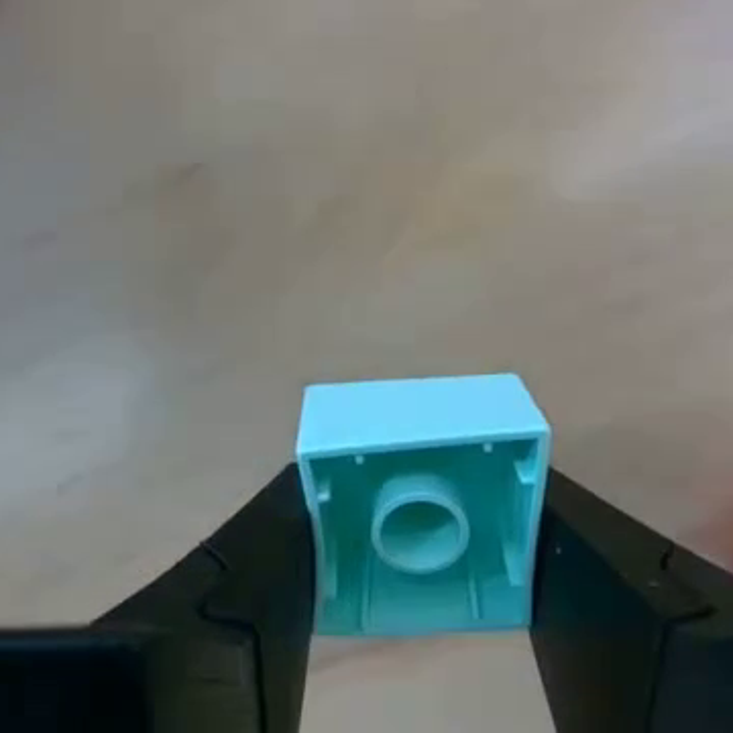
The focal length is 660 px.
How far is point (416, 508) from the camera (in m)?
0.094
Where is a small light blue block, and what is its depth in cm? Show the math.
Position in the image: (420, 448)
Endpoints: (418, 378), (434, 632)
Span in the image = √((434 − 418)² + (632 − 378)²) = 255 px
Physical span ≈ 3.8 cm
Distance from the camera = focal length × physical span / span in the image = 660 × 3.8 / 255 = 9.8 cm
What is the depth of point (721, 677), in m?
0.053
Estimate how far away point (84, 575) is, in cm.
14.9
